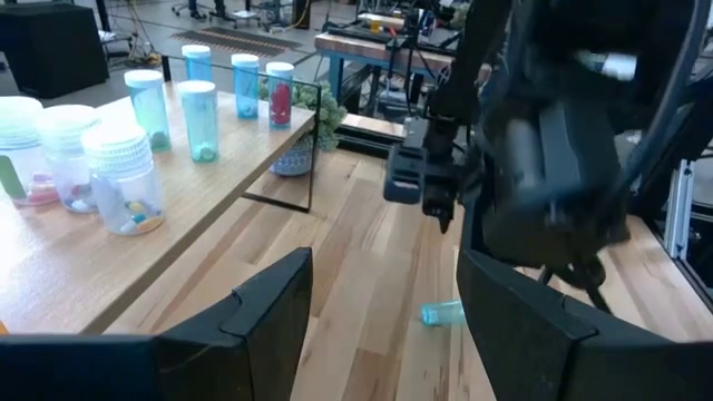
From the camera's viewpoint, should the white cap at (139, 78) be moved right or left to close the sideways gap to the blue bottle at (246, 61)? right
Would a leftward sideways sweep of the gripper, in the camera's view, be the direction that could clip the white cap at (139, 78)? yes
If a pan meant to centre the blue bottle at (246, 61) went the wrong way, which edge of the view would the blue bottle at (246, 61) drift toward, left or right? left
